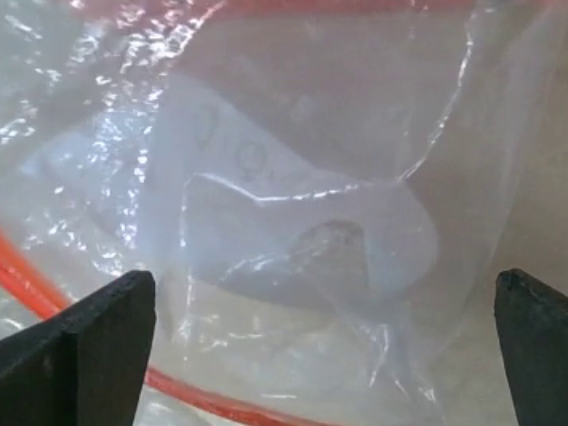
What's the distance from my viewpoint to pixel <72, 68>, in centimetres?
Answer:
26.0 cm
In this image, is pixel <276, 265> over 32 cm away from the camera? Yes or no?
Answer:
no
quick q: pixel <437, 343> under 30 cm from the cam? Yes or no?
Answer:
yes
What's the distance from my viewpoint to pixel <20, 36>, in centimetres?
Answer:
27.5 cm
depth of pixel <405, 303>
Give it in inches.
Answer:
8.2 in
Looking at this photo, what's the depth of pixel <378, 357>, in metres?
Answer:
0.211 m
